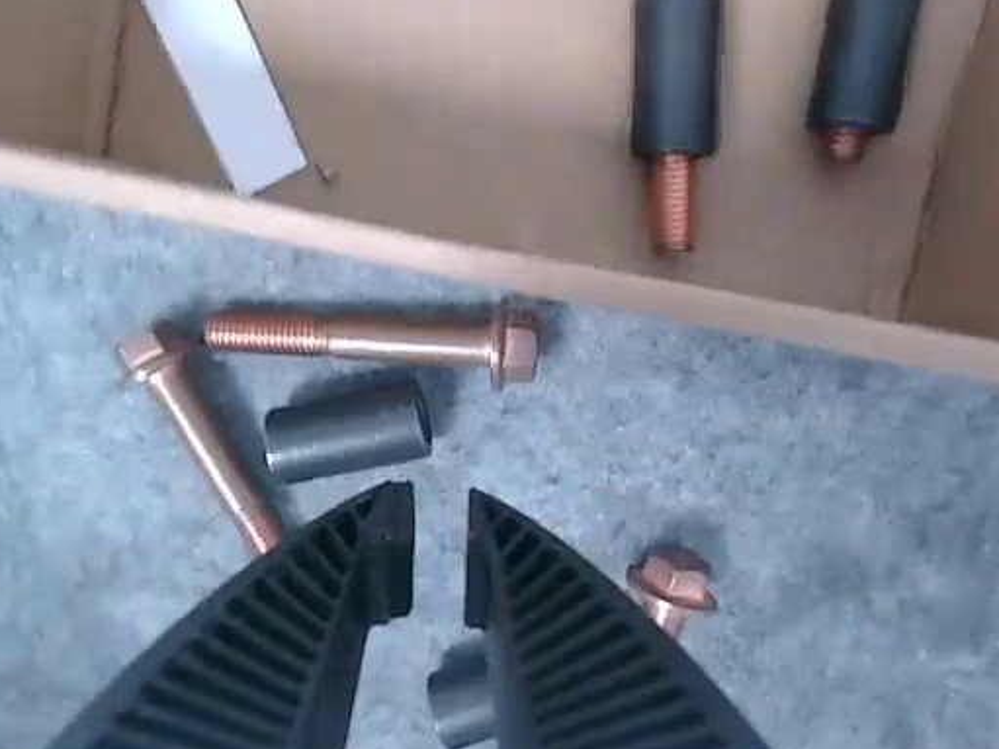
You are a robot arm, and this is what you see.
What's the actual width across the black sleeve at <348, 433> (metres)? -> 0.017 metres
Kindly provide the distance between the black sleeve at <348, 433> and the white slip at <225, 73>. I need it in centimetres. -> 8.4 centimetres
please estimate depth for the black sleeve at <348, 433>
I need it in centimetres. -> 18.9 centimetres
